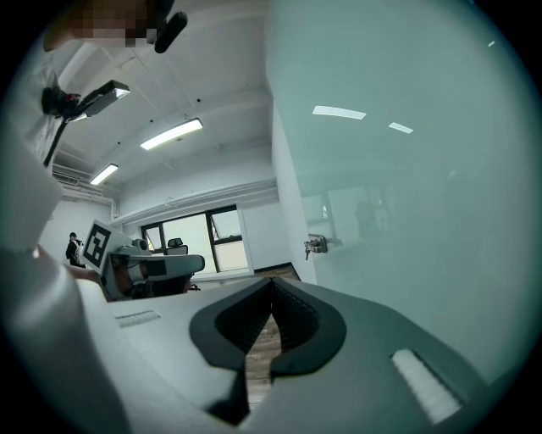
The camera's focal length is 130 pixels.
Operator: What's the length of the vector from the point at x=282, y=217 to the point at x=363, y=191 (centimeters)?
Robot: Roughly 263.5 centimeters
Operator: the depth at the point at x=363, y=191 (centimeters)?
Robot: Roughly 26.7 centimeters
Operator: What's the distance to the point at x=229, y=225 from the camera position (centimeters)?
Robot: Roughly 307.9 centimeters
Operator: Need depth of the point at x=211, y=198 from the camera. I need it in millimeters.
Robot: Roughly 2788 millimeters
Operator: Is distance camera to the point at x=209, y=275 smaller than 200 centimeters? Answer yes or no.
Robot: No
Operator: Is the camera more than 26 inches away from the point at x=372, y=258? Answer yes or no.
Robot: No
